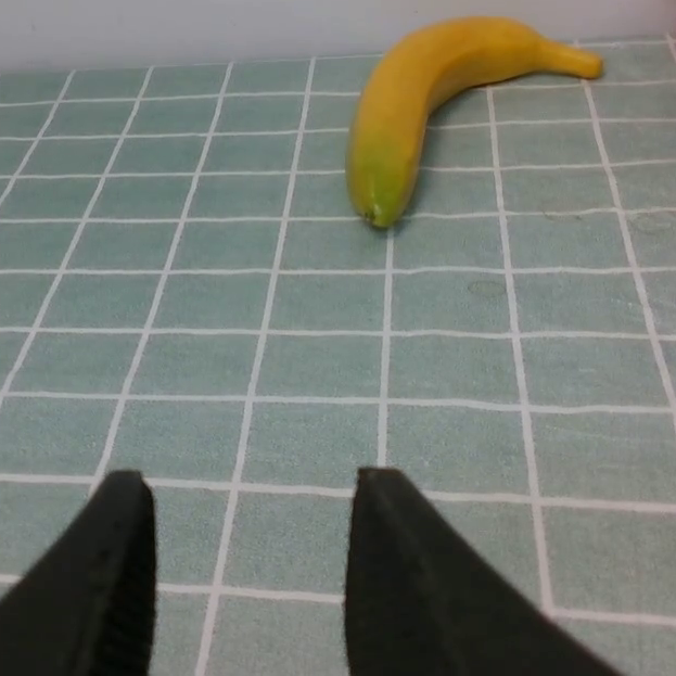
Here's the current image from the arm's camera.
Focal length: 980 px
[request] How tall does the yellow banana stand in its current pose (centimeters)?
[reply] 3.5
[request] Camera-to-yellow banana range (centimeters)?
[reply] 46.4
